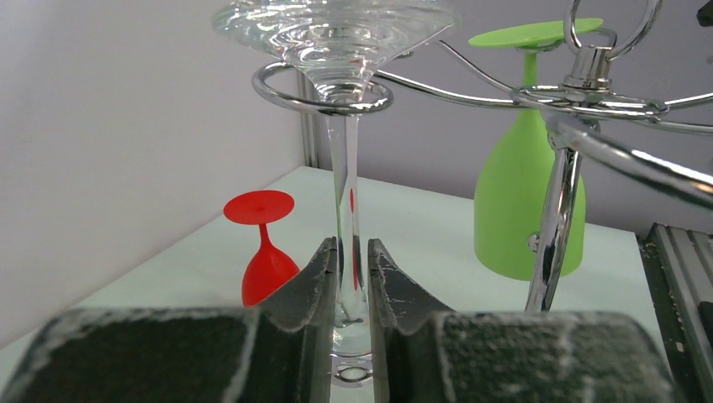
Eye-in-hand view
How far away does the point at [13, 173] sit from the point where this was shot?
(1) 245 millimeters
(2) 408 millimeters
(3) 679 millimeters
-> (2)
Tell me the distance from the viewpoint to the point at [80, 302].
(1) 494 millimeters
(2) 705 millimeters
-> (1)
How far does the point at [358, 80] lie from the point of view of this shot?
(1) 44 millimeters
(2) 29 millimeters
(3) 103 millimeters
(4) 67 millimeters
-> (3)
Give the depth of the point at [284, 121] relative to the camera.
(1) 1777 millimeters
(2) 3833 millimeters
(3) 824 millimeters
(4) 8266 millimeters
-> (3)
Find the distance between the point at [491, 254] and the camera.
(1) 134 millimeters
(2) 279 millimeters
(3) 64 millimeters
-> (2)
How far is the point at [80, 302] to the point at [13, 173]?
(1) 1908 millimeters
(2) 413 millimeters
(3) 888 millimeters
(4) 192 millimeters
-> (4)
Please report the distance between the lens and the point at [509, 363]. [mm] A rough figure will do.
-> 31 millimeters
